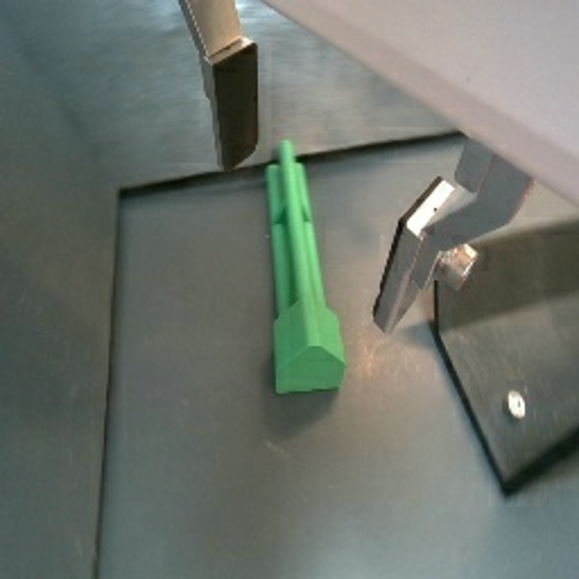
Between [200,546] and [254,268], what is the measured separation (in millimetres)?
138

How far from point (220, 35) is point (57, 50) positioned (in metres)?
0.196

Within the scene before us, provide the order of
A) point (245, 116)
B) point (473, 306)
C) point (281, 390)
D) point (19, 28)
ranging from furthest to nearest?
point (19, 28) > point (473, 306) > point (281, 390) > point (245, 116)

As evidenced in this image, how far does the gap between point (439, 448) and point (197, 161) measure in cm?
23.3

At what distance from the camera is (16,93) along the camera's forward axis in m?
0.235

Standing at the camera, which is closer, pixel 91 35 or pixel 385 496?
pixel 385 496

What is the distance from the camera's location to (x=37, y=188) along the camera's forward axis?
0.218 metres

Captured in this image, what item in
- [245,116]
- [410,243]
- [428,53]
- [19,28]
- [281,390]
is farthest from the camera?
[19,28]

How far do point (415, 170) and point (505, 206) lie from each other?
249 millimetres

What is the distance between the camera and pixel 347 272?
258 mm

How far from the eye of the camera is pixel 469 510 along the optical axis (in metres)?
0.185

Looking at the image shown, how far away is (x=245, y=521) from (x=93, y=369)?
106mm

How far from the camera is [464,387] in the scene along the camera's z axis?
8.27 inches

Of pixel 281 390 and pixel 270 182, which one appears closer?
pixel 281 390

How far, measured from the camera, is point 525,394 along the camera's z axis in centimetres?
20.8

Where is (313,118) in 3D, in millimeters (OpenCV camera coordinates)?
(26, -111, 302)

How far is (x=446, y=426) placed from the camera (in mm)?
206

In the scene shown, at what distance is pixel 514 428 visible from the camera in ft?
0.651

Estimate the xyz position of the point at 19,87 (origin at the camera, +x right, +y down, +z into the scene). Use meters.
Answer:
(-0.179, -0.105, 0.239)

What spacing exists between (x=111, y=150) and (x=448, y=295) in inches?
10.18

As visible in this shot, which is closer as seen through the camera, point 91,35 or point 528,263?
point 528,263

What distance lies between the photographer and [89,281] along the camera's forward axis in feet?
0.730

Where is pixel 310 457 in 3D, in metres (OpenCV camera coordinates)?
(0.016, 0.069, 0.195)
